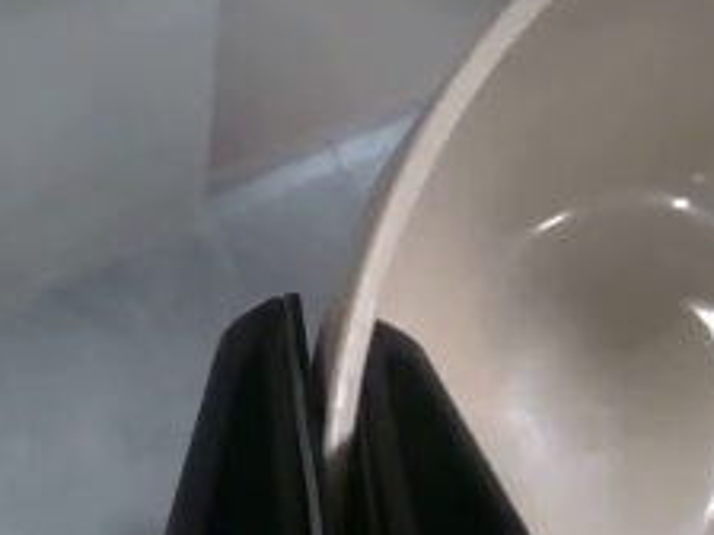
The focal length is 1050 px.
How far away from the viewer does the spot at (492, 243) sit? approximately 167 mm
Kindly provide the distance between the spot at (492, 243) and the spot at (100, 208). approximately 421 mm
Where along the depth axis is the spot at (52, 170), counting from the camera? approximately 471 mm
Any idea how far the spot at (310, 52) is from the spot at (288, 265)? approximately 144 mm
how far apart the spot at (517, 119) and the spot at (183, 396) approximately 565 mm
